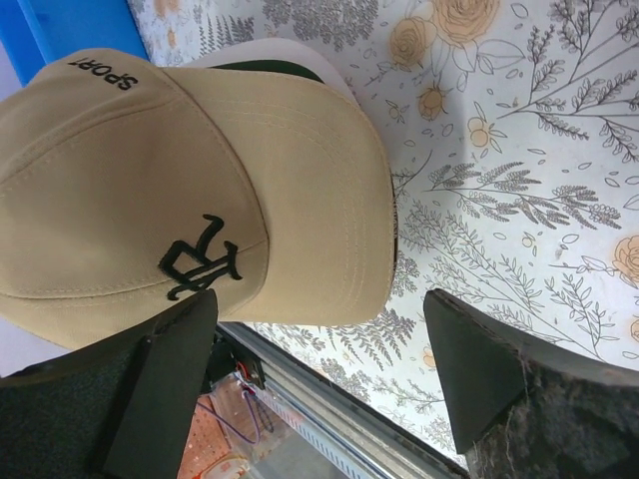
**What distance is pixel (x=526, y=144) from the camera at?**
21.0 centimeters

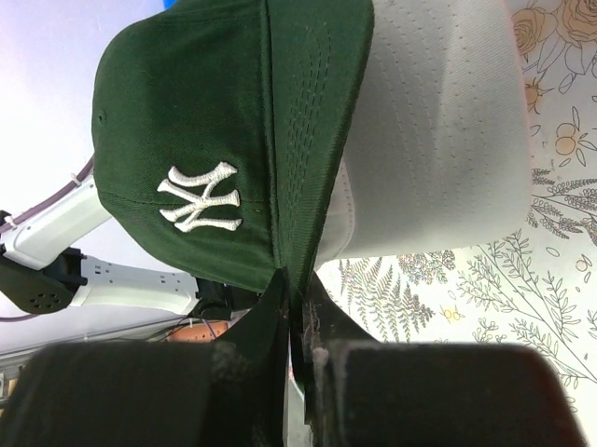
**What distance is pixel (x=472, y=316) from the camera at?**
27.4 centimeters

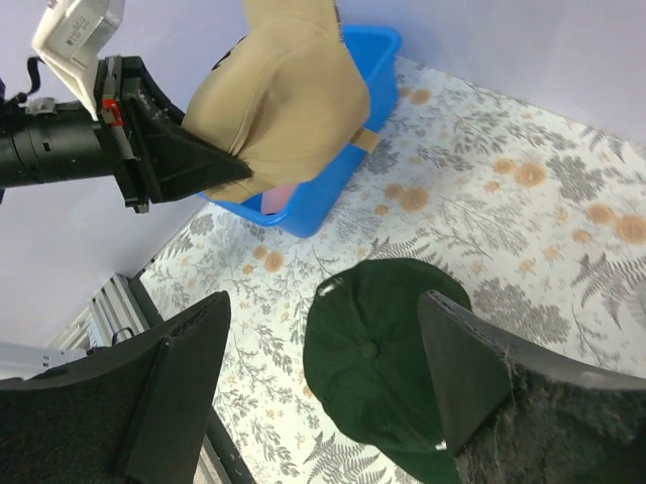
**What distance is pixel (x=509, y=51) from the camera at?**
57.2 centimeters

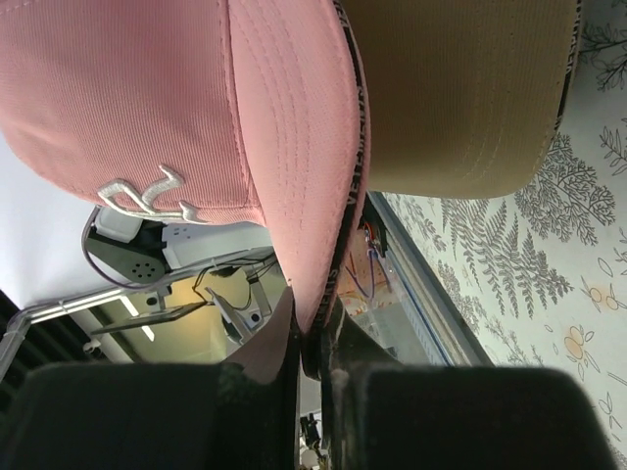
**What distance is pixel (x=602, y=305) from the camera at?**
17.5 centimeters

